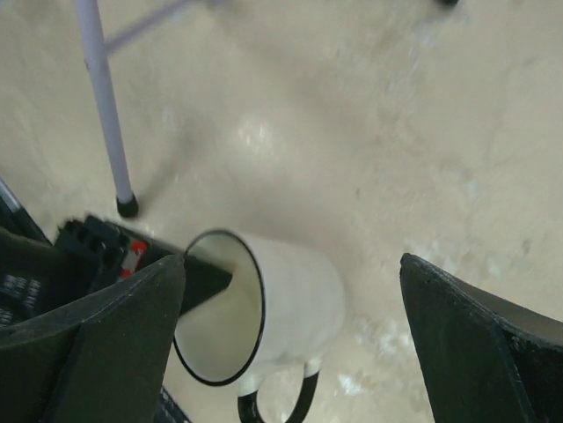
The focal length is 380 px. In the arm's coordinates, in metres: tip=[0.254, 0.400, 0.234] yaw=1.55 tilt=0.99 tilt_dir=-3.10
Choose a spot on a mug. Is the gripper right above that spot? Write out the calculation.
Mug: pixel (265, 326)
Where the gripper would land: (305, 283)
Error right in the picture ≈ -0.018 m
Error up in the picture ≈ -0.021 m
Picture right, in the arm's axes = (cos(yaw), sin(yaw)) = (cos(1.55), sin(1.55)) = (0.021, 1.000)
Picture up, in the arm's axes = (-sin(yaw), cos(yaw)) = (-1.000, 0.021)
Move = error right × picture right + error up × picture up = -0.018 × (0.021, 1.000) + (-0.021) × (-1.000, 0.021) = (0.021, -0.018) m
Target = tip + move = (0.254, 0.400) + (0.021, -0.018) = (0.275, 0.382) m
Length of the move = √(0.021² + (-0.018)²) = 0.028 m
Lined up (within 0.02 m)? 0.028 ≥ 0.02, so no
